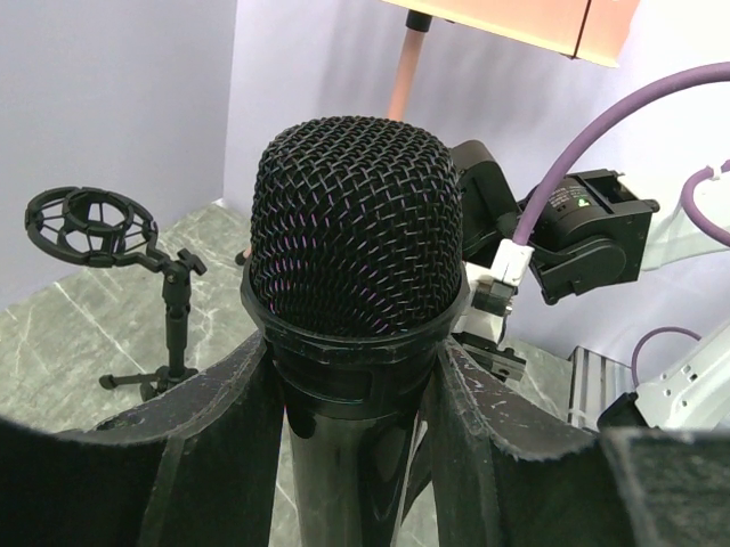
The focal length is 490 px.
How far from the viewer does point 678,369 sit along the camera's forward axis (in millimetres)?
470

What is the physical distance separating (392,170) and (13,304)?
0.700 m

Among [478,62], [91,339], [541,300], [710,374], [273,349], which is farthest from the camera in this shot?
[541,300]

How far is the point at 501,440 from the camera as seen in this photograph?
6.7cm

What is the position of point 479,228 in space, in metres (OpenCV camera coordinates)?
(0.074, -0.029, 0.316)

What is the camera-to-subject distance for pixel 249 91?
2.768 feet

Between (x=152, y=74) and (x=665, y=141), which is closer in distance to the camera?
(x=665, y=141)

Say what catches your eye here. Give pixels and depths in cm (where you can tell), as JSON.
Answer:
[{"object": "empty ring shock mount", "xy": [91, 222]}, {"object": "black microphone", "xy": [355, 228], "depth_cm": 8.8}]

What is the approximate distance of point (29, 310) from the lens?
0.625 m

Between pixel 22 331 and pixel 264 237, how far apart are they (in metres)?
0.640

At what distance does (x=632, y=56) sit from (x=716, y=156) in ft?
0.567

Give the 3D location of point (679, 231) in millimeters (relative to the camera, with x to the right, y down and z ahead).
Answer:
(211, -28, 321)

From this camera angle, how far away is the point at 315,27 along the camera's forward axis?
75.2cm

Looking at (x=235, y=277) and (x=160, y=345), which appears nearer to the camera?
(x=160, y=345)

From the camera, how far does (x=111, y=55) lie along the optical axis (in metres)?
0.624

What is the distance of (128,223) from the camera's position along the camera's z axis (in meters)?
0.416

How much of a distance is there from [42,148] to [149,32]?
21.0 cm

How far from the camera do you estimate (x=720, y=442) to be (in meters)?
0.033
